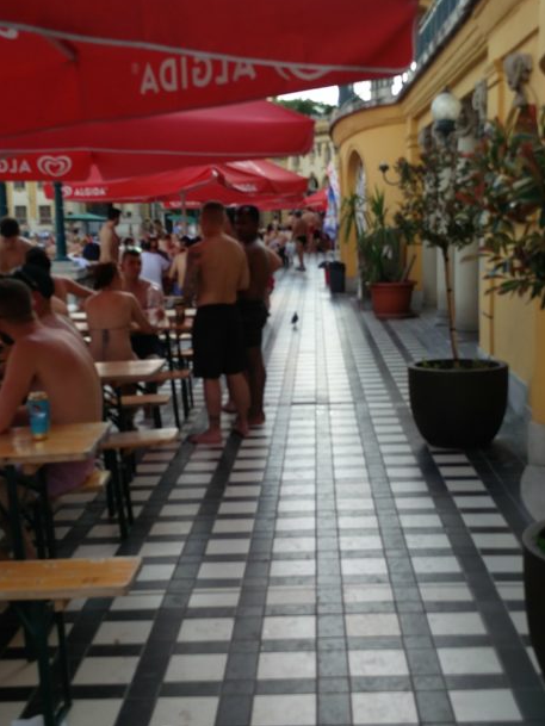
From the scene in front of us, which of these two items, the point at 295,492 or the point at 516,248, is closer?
the point at 516,248

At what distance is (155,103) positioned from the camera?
11.4 feet

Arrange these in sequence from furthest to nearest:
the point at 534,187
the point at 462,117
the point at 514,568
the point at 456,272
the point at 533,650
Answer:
the point at 456,272 > the point at 462,117 > the point at 514,568 > the point at 533,650 > the point at 534,187

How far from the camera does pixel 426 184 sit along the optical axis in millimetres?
7519

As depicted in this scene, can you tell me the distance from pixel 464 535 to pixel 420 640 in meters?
1.31

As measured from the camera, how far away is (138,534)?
5363 mm

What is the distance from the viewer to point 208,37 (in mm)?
2302

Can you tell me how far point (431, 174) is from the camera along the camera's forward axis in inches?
287

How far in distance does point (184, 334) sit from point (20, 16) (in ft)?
26.4

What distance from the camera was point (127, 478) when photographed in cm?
571

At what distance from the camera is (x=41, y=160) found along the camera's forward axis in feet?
23.2

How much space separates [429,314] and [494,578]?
11946 millimetres

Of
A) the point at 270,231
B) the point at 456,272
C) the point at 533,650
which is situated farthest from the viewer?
the point at 270,231

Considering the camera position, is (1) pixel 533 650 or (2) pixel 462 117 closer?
(1) pixel 533 650

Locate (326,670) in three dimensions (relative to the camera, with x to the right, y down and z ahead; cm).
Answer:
(22, 125, 369)

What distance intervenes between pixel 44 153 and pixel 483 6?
4.60 m

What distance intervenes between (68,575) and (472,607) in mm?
1926

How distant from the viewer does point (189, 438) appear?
7.60 metres

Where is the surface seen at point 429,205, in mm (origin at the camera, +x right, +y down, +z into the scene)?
(1245, -1244, 7110)

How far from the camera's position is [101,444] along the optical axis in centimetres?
435

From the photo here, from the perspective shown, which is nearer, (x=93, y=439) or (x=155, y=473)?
(x=93, y=439)

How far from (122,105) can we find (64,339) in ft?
3.79

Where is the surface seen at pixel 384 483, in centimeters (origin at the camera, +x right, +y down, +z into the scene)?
(76, 82, 616)
